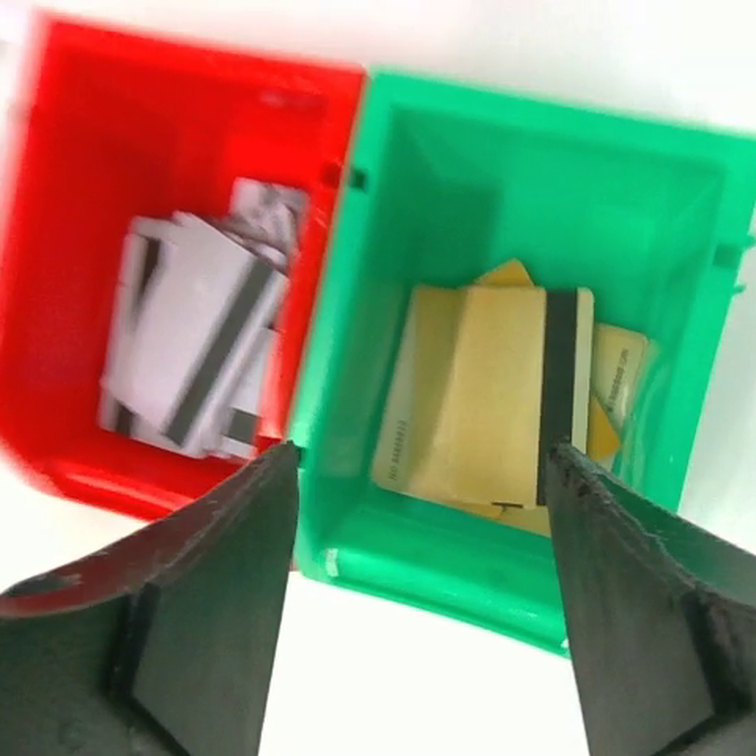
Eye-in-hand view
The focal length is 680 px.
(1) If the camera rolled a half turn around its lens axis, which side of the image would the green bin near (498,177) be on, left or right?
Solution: left
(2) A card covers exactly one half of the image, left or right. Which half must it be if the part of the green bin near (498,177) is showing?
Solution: left
